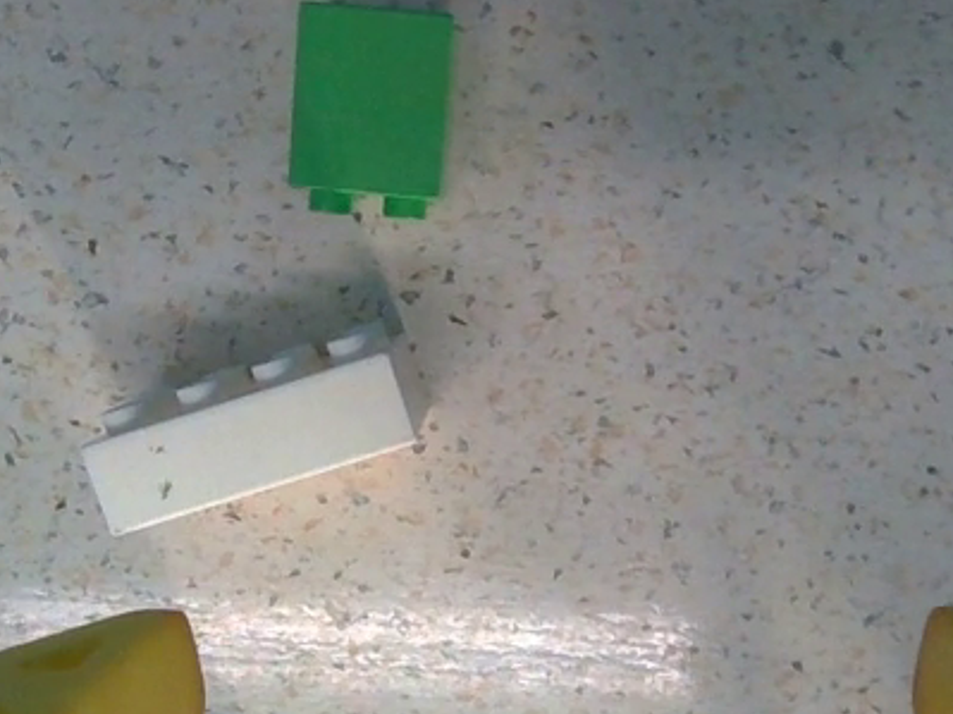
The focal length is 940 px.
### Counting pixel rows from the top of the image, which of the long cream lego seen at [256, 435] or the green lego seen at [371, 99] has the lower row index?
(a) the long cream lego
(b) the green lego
(b)

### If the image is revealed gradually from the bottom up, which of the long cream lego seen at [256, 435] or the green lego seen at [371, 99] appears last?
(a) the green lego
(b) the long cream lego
(a)

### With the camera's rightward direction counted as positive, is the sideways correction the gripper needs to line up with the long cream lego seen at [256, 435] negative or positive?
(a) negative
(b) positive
(a)

